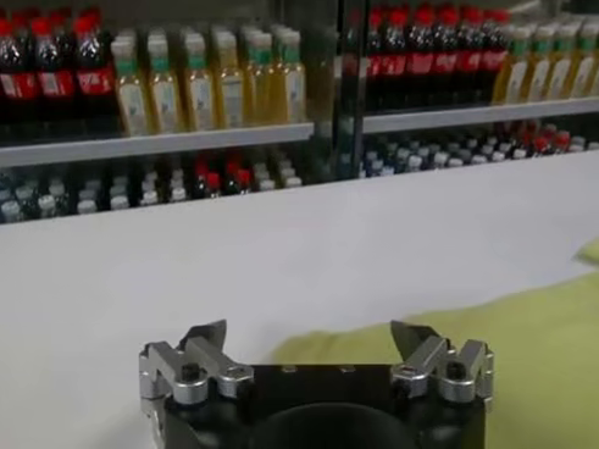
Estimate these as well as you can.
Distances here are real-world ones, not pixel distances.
1. How far is it from pixel (179, 264) over to pixel (29, 288)?
11.7 centimeters
2. Please compare pixel (179, 264) and pixel (469, 21) and say which is nearer to the camera.
pixel (179, 264)
3. Who is nearer to the camera, pixel (284, 51) or pixel (106, 391)?
pixel (106, 391)
4. Pixel (76, 188) is how far from the camera?
100.8 centimeters
5. Please verify whether the lens is less than 70 centimeters from pixel (29, 288).
yes
6. Estimate, in the real 3D scene, the distance from pixel (469, 21) to pixel (106, 391).
113.5 centimeters
7. How far is pixel (98, 393) from pixel (76, 188)?
92.1 centimeters
